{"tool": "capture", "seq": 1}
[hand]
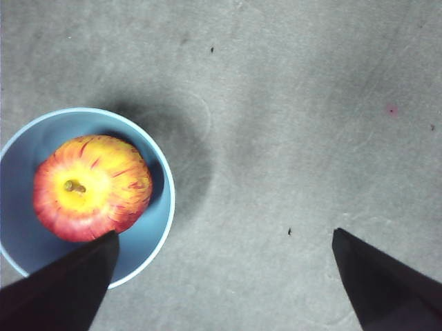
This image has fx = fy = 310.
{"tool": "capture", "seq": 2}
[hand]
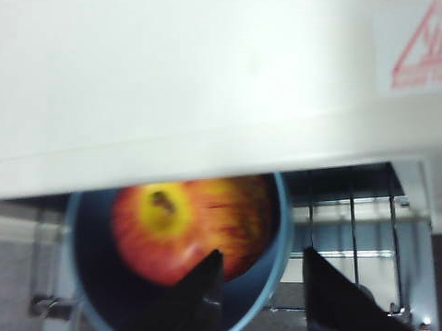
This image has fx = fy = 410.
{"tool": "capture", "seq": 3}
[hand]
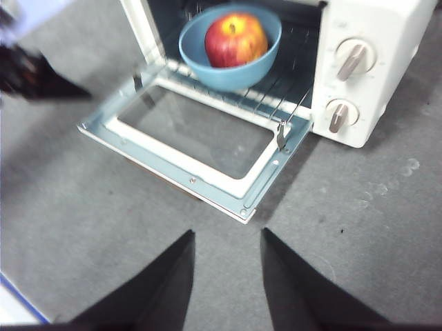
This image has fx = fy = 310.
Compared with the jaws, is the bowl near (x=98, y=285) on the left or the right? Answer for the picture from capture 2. Left
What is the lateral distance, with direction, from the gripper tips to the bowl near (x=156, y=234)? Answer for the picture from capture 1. Left by 4.9 centimetres
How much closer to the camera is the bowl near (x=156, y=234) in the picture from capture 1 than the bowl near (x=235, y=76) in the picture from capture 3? 13.5 centimetres
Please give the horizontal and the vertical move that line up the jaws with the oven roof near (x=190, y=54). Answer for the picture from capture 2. Left by 2.0 centimetres and up by 5.9 centimetres
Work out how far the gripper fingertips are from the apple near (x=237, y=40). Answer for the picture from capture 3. 27.9 centimetres
